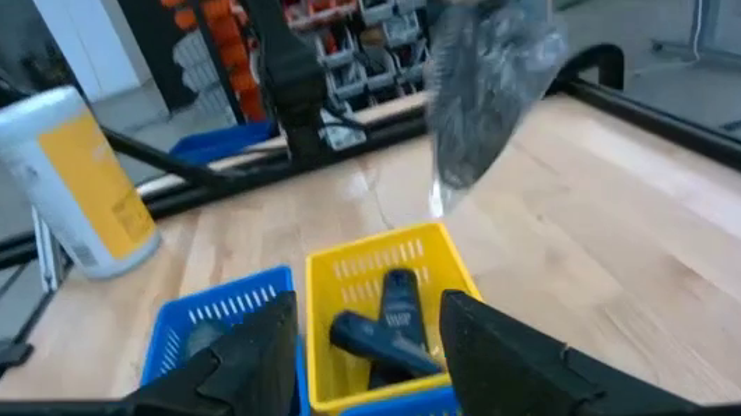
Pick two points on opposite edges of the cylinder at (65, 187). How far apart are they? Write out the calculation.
Actual size ≈ 10.4 cm
Edge pixels: (36, 207), (115, 154)
Size in pixels = √((115 − 36)² + (207 − 154)²) = 95 px
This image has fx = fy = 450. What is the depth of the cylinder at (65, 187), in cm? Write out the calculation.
Depth = focal length × actual size / size in pixels = 450 × 10.4 / 95 = 49.3 cm
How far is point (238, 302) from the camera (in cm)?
37.4
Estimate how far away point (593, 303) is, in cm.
32.0
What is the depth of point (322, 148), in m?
0.640
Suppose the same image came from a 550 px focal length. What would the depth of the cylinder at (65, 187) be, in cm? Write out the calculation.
Depth = focal length × actual size / size in pixels = 550 × 10.4 / 95 = 60.2 cm
